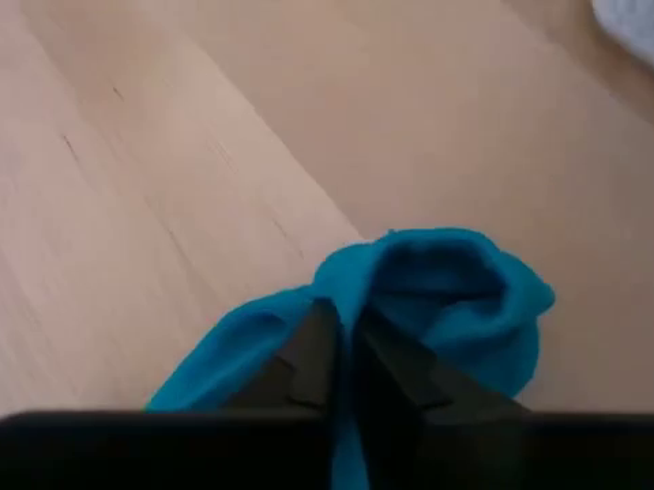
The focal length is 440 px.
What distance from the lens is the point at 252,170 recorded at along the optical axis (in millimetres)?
145

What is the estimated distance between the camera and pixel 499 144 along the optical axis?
0.476 feet

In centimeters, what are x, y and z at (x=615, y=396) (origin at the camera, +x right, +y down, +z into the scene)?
(7.7, 4.1, 12.2)

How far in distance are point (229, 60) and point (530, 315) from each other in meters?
0.129

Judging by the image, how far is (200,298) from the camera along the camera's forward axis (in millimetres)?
134

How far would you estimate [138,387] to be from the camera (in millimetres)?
126

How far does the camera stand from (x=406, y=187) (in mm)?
142

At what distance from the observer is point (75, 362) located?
129 millimetres

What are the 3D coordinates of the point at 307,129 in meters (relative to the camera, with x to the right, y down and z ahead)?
(-0.007, -0.039, 0.149)

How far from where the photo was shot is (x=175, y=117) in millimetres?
153

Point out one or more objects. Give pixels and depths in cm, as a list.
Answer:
- teal cloth (440,291): 11.5 cm

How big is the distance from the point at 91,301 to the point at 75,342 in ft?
0.043

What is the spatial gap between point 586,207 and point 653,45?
0.062 metres

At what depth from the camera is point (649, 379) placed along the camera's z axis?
0.123 meters

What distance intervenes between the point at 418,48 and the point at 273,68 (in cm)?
5.2
